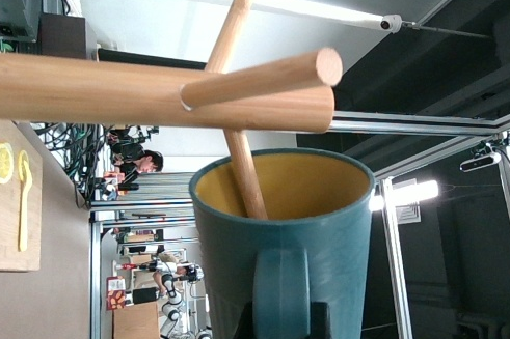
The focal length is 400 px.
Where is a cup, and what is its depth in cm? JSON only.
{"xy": [299, 256], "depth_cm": 13.2}
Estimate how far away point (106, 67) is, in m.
0.15
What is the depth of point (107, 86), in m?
0.15
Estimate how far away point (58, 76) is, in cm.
14.3
